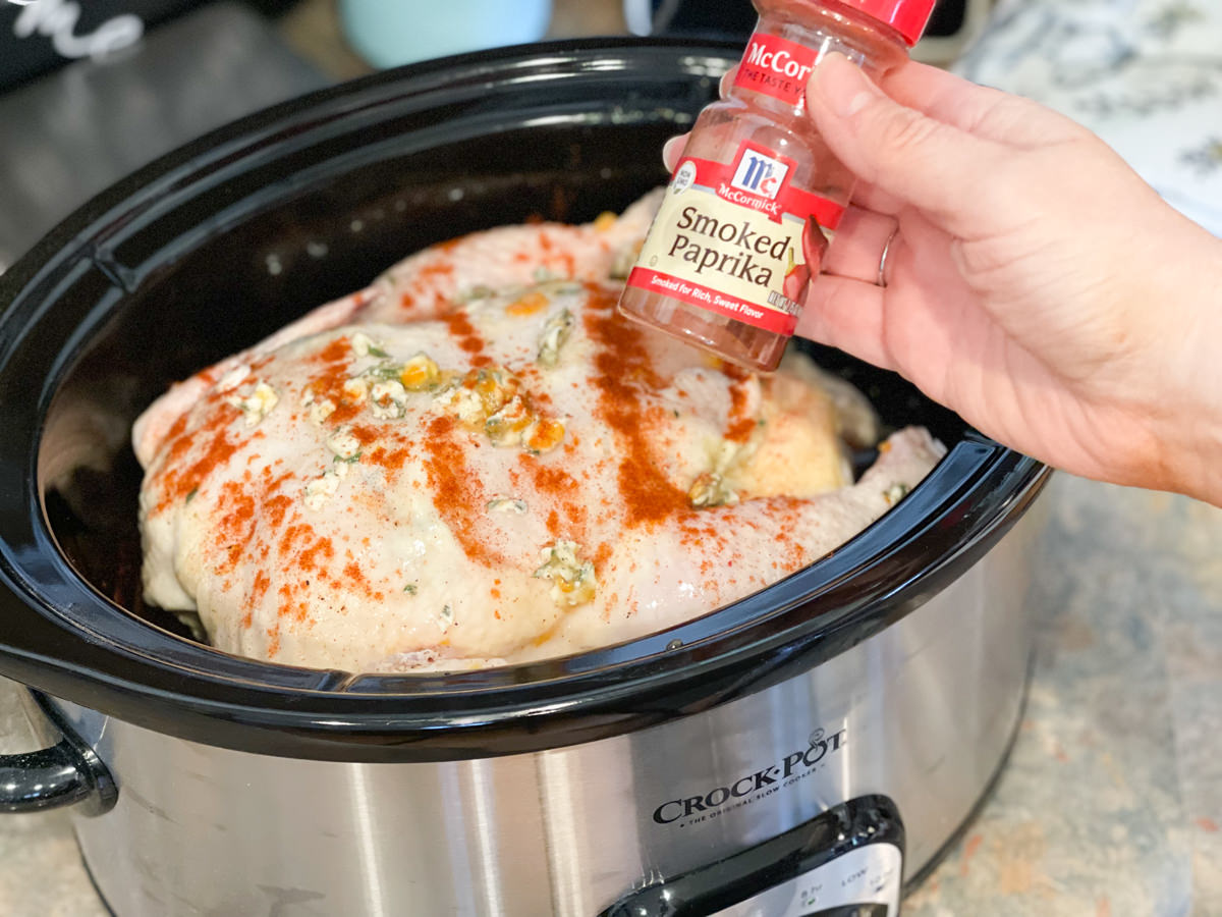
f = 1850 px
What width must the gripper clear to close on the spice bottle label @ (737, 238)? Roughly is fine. That'd be about 42 millimeters.
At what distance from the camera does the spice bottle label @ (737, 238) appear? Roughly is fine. Close to 459 millimeters.
